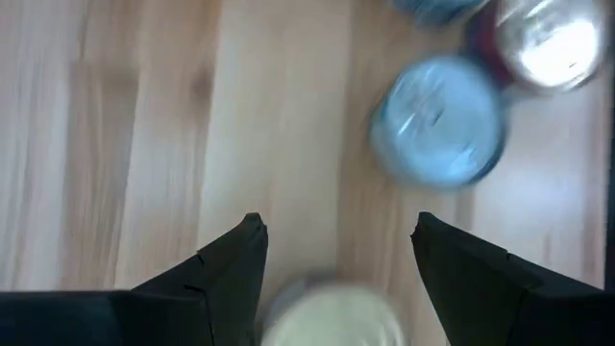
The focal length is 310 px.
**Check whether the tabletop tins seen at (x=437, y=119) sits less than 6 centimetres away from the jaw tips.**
no

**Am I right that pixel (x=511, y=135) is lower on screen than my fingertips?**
no

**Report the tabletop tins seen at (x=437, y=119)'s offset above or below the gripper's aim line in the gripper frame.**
2.2 centimetres up

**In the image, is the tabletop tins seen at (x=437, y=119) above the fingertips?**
yes

